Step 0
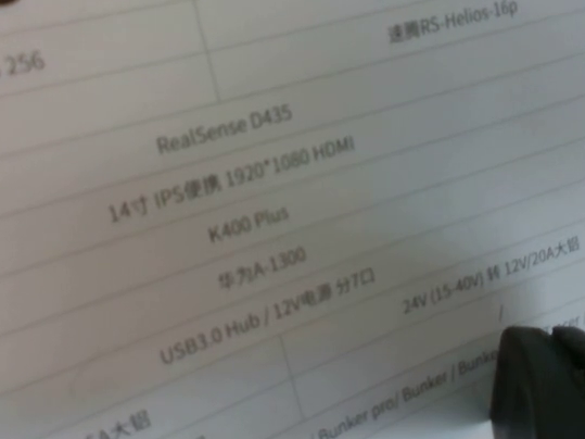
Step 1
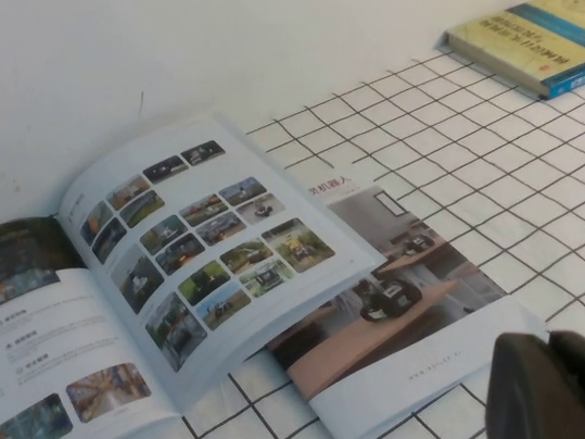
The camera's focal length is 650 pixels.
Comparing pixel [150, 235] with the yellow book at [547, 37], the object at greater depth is the yellow book at [547, 37].
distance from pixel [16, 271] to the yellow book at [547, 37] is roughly 0.71 m
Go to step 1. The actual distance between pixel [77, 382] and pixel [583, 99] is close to 0.65 m.
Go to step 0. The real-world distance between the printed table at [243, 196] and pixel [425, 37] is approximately 0.04 m.
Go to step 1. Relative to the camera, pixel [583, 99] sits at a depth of 0.80 m.
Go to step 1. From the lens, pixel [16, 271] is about 0.60 m away.
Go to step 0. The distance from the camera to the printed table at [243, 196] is 0.11 m.
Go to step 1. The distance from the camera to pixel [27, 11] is 0.54 m.
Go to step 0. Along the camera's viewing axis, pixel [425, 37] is 0.12 m out.
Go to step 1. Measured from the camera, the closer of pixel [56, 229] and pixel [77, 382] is pixel [77, 382].
